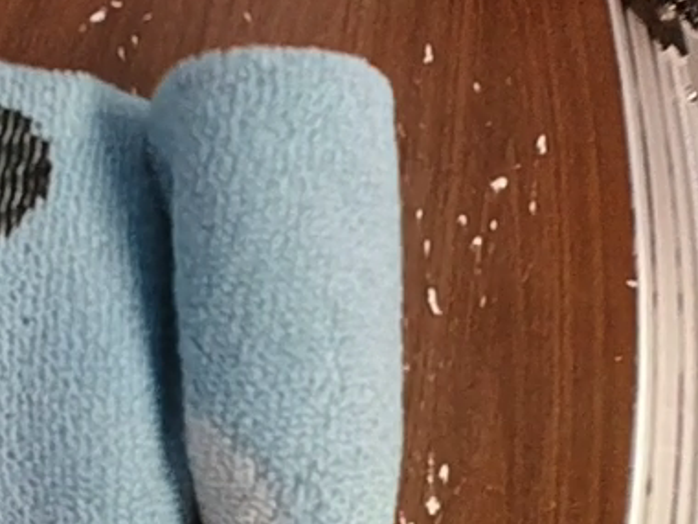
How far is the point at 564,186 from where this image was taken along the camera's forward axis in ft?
0.64

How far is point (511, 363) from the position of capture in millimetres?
160

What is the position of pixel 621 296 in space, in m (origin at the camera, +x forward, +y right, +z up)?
(0.210, 0.099, -0.012)

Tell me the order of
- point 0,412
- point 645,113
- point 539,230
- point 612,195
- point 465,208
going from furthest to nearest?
point 645,113
point 612,195
point 539,230
point 465,208
point 0,412

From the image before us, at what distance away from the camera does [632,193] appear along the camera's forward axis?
0.23 metres

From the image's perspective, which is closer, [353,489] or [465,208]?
[353,489]

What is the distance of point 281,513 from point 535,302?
0.12 meters

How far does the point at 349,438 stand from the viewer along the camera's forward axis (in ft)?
0.25

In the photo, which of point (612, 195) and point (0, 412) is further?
point (612, 195)

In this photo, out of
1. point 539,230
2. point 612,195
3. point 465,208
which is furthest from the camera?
point 612,195

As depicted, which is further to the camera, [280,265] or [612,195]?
[612,195]

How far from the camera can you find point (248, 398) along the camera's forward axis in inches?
2.89

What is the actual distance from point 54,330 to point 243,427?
0.03 m

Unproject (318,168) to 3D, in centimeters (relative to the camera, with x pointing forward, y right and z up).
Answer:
(7.7, -0.4, 1.2)

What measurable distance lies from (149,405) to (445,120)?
0.377 ft

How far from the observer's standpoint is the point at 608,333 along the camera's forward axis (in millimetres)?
199

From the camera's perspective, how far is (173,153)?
7.6cm

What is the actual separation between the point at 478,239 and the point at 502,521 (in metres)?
0.07

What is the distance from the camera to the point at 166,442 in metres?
0.08

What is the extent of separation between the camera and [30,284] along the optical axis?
71 millimetres

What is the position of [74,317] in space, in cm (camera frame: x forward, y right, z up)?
(7.3, -3.5, -0.7)

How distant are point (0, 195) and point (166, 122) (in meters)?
0.02

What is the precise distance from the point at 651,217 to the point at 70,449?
24.0 cm
